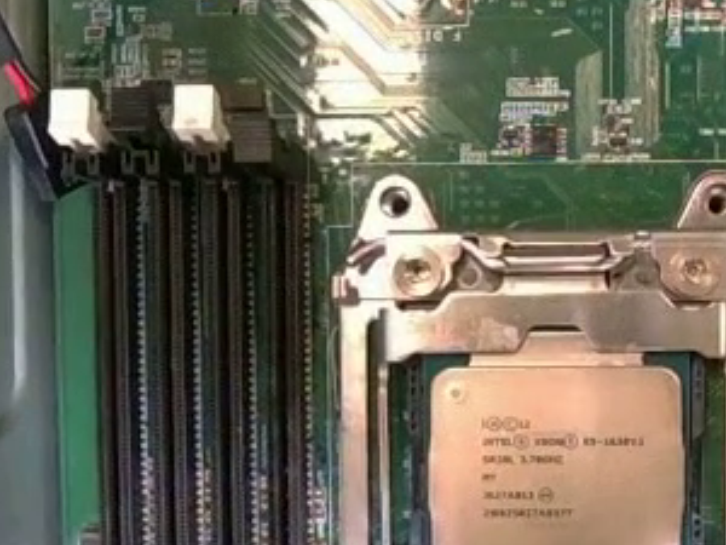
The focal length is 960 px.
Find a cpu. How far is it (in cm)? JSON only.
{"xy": [552, 451], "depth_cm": 15.9}
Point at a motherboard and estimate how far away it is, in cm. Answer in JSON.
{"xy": [705, 61], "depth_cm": 16.2}
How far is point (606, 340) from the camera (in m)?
0.159
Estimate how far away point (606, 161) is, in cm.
16.4
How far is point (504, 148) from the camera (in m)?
0.165
